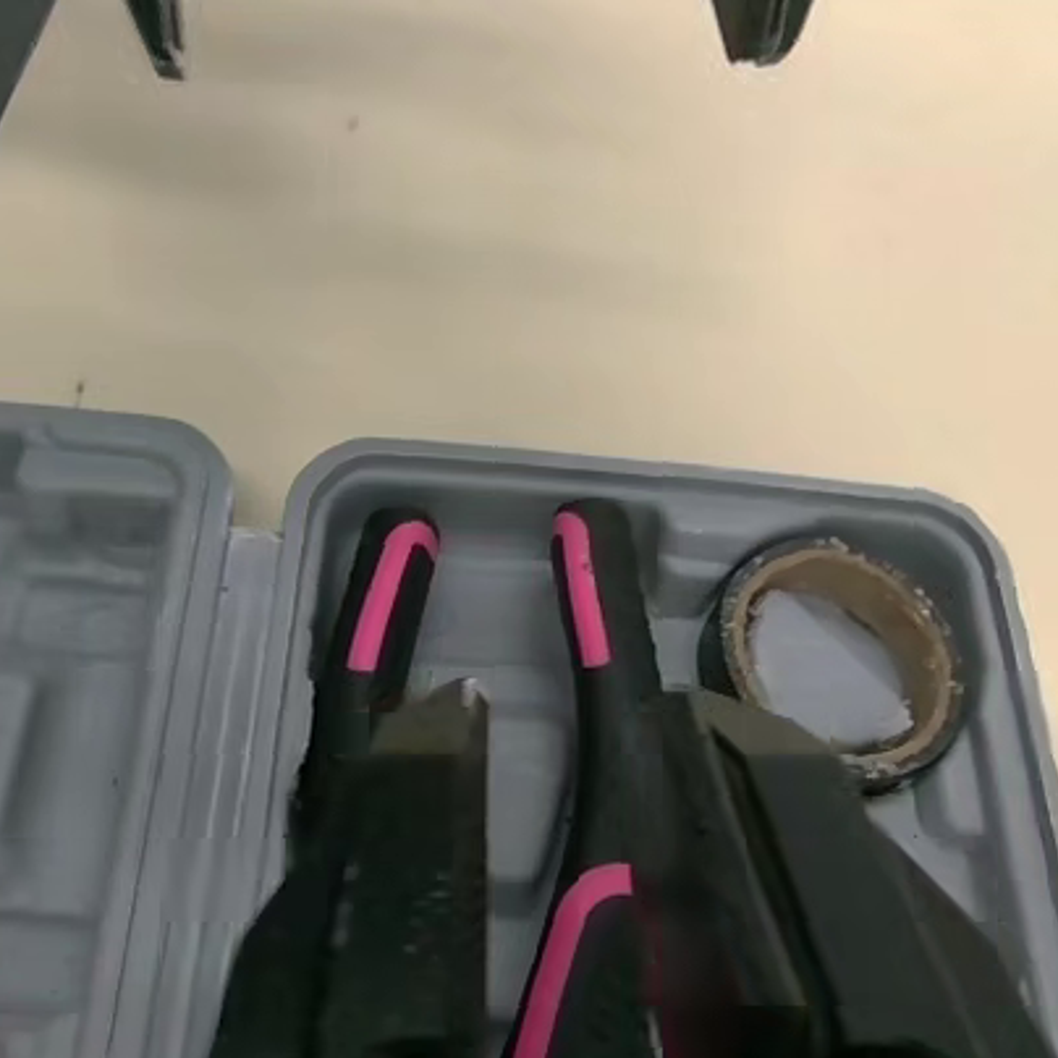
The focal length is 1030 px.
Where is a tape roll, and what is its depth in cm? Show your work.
Location: (818, 569)
Edge pixels: (730, 580), (958, 729)
Size in the image = √((958 - 730)² + (729 - 580)²) = 272 px
Physical size ≈ 4.2 cm
Depth = focal length × physical size / size in the image = 1030 × 4.2 / 272 = 15.9 cm
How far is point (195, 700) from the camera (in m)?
0.145
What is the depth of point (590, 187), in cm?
23.7
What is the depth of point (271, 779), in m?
0.143
